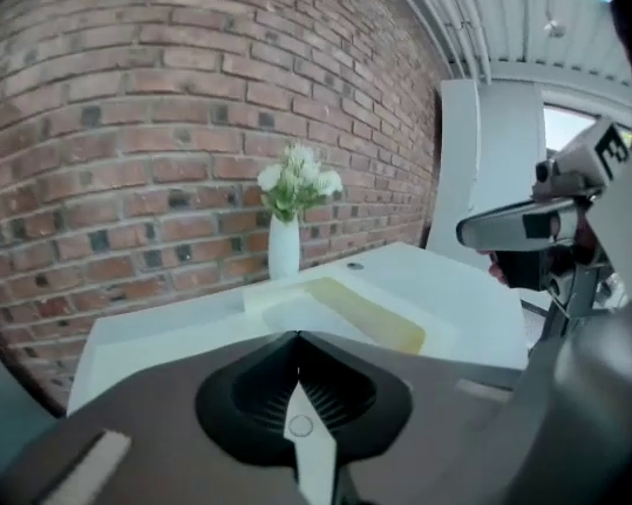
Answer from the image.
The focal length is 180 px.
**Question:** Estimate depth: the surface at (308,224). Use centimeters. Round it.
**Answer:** ~52 cm.

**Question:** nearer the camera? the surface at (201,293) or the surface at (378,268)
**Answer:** The surface at (201,293).

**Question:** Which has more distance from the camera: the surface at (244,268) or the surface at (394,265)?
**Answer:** The surface at (394,265).

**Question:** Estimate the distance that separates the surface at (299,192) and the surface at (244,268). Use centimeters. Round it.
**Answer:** ~25 cm.

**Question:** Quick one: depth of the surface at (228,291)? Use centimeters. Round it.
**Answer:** ~41 cm.

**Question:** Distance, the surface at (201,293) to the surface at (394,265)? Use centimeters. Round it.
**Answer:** ~63 cm.

